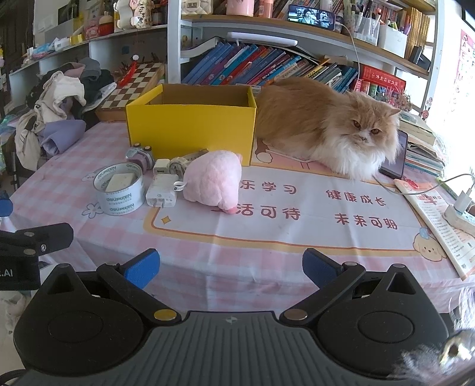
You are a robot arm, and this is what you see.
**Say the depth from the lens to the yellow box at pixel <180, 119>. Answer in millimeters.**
364

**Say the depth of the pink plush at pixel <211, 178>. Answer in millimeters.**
281

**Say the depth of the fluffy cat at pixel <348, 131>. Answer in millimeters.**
392

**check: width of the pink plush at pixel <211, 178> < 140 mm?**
Yep.

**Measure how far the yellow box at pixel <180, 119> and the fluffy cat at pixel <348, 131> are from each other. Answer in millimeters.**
330

